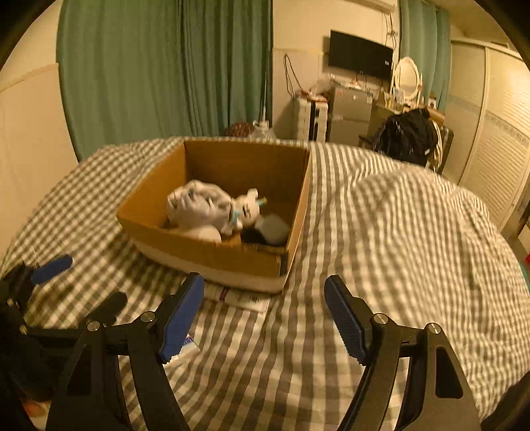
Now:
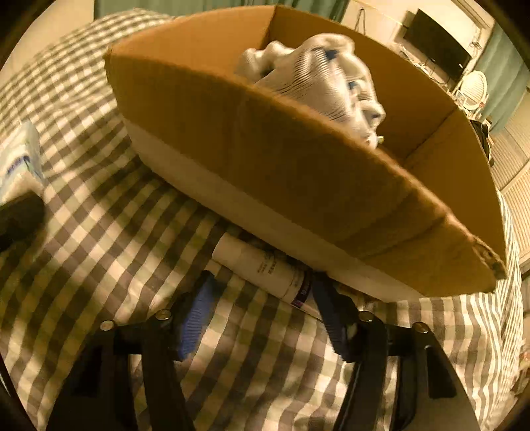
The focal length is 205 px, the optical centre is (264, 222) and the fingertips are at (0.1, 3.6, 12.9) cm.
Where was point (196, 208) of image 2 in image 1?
[174, 272]
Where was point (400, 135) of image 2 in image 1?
[286, 187]
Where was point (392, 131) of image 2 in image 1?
[280, 188]
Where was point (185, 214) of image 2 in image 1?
[169, 276]
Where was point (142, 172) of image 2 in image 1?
[144, 259]
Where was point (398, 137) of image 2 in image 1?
[285, 189]
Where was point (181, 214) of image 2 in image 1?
[167, 276]
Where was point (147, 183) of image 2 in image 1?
[149, 265]
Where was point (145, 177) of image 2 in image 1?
[147, 262]
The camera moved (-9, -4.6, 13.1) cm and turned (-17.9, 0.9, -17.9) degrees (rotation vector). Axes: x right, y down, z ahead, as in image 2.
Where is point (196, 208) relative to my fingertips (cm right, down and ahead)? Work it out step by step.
Match in image 1: (174, 272)
Lens distortion: too large to triangulate
Depth by eye ~ 13.8 cm
Right of the camera ~ -4.8 cm
Down from the camera ~ -0.9 cm
Offset = (right, down, depth) - fingertips = (-4.8, -0.9, 13.8) - (0.1, 3.6, 12.9) = (-4.9, -4.5, 0.9) cm
Would closing now pinch that exact spot? no
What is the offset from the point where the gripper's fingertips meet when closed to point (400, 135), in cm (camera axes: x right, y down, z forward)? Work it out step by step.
Match in image 1: (286, 187)
Lens distortion: too large to triangulate
Depth by eye ~ 17.3 cm
Right of the camera ~ 14.9 cm
Down from the camera ~ -9.5 cm
Offset = (right, down, depth) - fingertips = (14.9, -9.5, 17.3) - (0.1, 3.6, 12.9) = (14.8, -13.1, 4.4) cm
Would closing now pinch that exact spot? no
